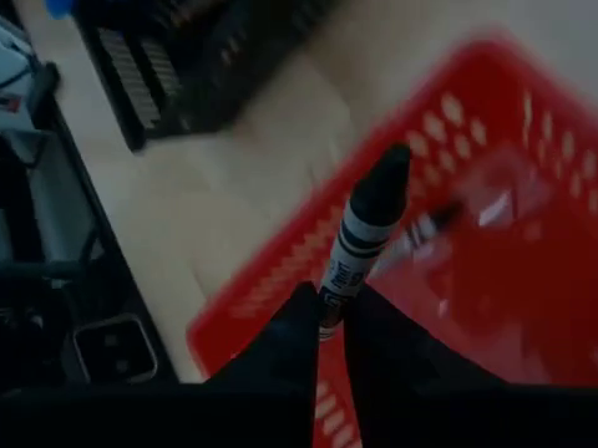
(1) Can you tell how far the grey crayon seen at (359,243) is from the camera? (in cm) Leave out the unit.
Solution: 7.2
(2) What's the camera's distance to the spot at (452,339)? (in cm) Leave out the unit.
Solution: 15.4
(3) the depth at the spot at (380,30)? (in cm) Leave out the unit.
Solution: 17.0
